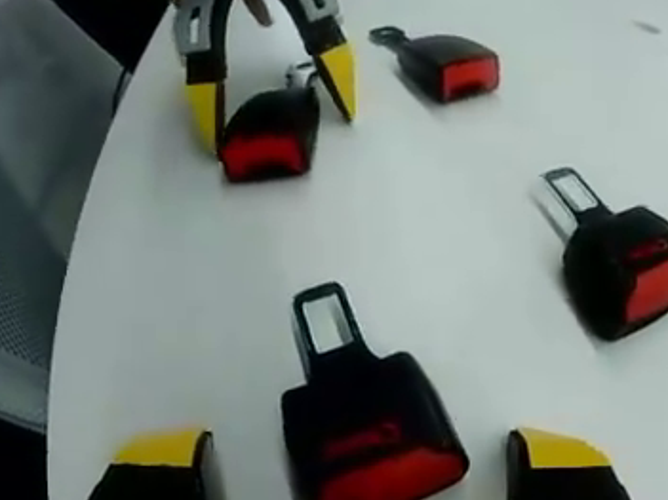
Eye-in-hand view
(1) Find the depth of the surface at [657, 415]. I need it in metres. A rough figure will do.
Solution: Approximately 0.11 metres
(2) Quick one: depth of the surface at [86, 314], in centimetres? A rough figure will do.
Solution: Approximately 20 centimetres
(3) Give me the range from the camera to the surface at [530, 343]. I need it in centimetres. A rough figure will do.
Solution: Approximately 14 centimetres
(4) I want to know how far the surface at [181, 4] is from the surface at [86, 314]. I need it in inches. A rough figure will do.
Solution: Approximately 8 inches
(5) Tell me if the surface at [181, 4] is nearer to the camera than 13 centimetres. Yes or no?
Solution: No
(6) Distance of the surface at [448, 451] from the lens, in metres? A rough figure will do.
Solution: Approximately 0.10 metres
